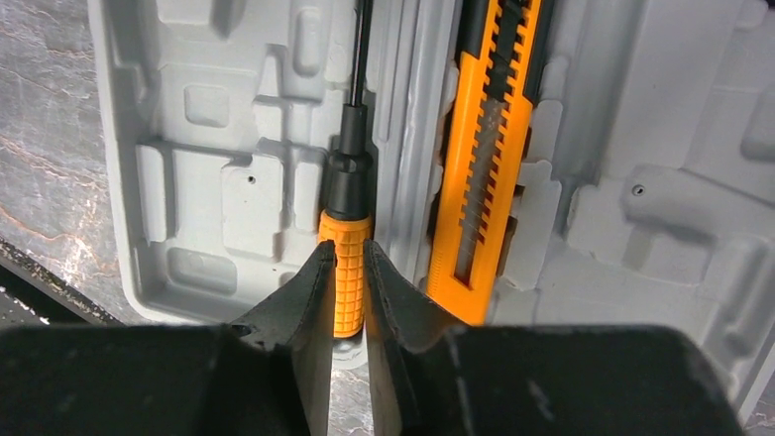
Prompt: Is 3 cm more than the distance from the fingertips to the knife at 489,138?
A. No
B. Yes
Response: A

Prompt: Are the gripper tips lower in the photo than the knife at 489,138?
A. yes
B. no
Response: A

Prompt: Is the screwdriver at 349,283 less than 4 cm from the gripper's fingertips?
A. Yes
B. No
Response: A

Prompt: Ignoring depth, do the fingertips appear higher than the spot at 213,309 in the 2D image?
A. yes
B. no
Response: A

